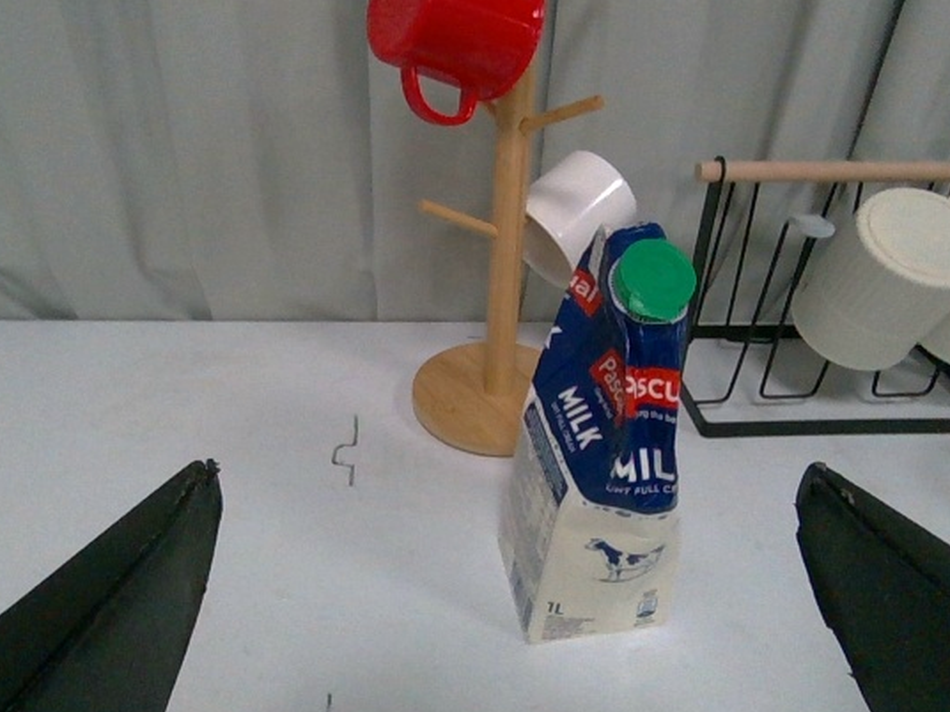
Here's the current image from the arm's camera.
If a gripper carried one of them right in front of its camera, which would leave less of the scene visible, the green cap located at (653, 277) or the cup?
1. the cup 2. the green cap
1
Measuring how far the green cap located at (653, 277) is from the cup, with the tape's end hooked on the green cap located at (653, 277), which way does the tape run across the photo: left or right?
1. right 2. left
2
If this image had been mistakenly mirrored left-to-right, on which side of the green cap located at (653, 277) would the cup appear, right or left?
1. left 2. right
2
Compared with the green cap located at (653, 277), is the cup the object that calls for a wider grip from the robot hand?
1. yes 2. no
1
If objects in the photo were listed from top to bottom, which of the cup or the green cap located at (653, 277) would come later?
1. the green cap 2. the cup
1
